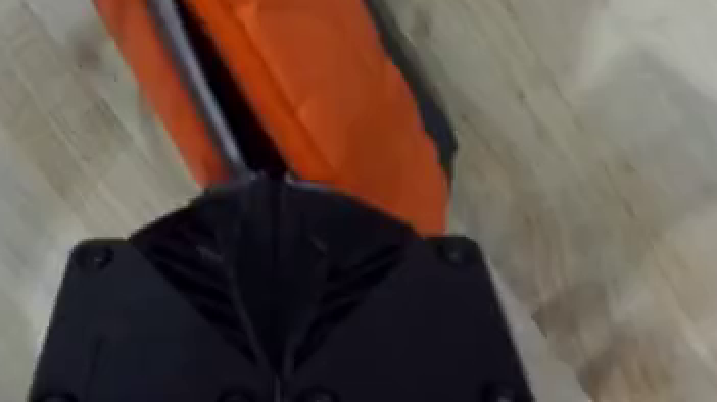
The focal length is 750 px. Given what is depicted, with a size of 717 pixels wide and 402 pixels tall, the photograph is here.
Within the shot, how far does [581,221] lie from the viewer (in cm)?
31.3

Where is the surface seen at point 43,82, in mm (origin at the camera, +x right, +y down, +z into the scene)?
(-133, -50, 300)

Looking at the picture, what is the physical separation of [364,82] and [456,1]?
0.081 meters

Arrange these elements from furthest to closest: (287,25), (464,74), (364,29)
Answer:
(464,74), (364,29), (287,25)

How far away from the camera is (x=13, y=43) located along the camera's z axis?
0.295 m

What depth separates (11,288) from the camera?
33.6 centimetres

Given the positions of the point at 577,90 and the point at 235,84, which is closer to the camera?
the point at 235,84

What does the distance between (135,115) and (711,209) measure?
0.763ft

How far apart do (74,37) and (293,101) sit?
136 mm

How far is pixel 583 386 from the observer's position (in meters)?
0.340

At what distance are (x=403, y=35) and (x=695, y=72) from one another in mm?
108

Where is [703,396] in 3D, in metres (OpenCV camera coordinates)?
(0.143, 0.081, 0.339)

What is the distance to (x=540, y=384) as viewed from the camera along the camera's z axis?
0.341m

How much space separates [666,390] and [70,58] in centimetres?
28.7

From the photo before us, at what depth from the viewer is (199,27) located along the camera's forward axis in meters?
0.196

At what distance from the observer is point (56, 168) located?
0.313 meters

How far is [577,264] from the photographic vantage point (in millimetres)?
320

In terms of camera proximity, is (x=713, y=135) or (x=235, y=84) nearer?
(x=235, y=84)

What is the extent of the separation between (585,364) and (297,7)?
0.209 m

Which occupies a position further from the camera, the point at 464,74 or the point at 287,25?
the point at 464,74

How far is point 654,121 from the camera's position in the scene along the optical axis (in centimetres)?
29.8

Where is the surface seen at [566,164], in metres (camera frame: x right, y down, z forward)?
(0.081, -0.015, 0.305)

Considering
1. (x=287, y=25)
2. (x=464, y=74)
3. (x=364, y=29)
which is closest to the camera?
(x=287, y=25)
